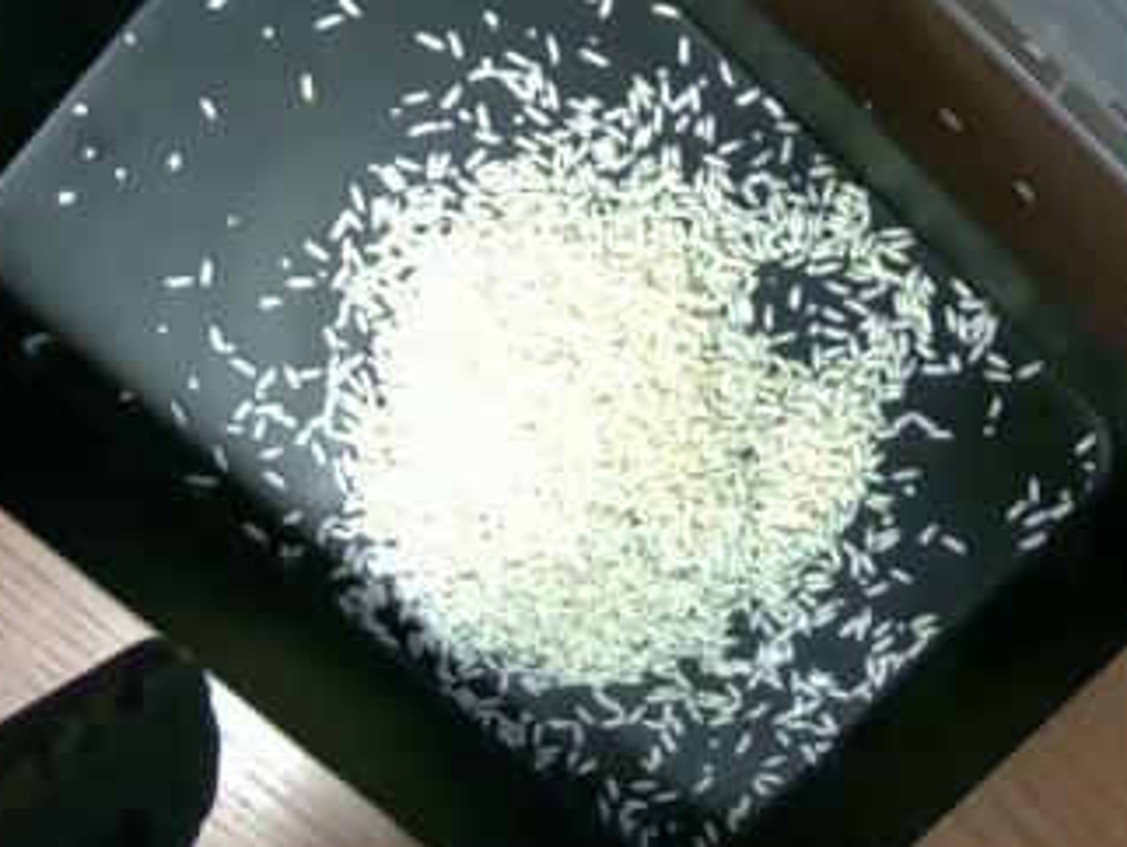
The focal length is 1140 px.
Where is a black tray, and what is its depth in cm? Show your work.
Pixel: (1, 407)
Opposite edges: (252, 701), (784, 42)
Size in the image = √((784 - 252)² + (701 - 42)²) = 847 px
Real size ≈ 20.0 cm
Distance = focal length · real size / size in the image = 1140 · 20.0 / 847 = 26.9 cm
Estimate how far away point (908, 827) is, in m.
0.276
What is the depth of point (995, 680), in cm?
28.2
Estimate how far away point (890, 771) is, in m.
0.288
